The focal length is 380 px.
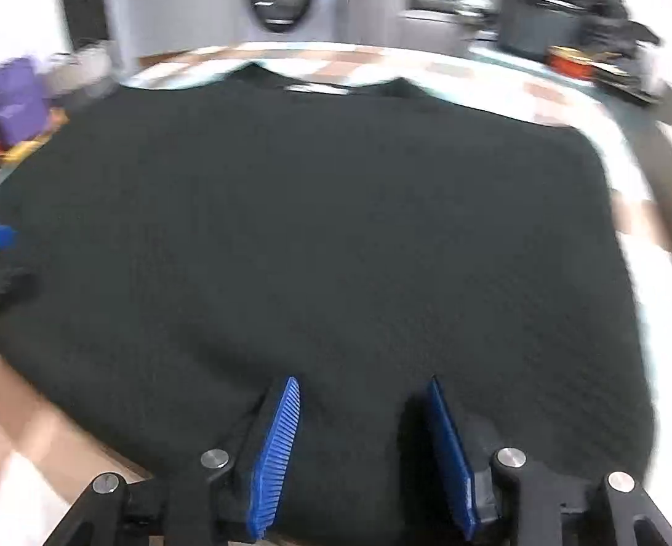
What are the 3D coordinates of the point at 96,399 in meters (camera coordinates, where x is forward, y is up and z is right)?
(0.128, -0.051, -0.102)

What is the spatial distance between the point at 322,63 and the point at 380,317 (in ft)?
1.41

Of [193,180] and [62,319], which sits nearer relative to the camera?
[62,319]

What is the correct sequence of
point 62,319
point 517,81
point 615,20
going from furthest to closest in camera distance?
point 615,20
point 517,81
point 62,319

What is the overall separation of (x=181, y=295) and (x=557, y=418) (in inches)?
6.65

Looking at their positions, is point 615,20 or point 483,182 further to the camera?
point 615,20

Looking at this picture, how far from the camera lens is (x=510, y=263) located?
0.568 ft

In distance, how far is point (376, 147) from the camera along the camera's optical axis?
261 mm

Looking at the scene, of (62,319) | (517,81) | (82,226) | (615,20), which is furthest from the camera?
(615,20)

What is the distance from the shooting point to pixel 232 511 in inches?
2.50

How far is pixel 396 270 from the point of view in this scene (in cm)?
17.4

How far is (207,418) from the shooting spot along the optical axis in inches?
4.89

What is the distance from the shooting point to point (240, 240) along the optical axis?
19.1 cm

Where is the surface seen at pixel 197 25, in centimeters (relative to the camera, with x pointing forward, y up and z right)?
(227.7, 191.1, -109.1)

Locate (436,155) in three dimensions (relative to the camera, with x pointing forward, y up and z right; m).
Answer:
(0.251, 0.085, 0.071)

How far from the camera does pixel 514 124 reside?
0.28 meters

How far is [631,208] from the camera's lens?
23.0 centimetres

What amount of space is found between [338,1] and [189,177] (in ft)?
6.61

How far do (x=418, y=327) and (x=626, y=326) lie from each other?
0.341ft

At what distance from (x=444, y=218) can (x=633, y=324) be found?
11.8 cm

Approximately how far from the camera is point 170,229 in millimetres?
200

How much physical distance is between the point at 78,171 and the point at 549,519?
0.36 metres
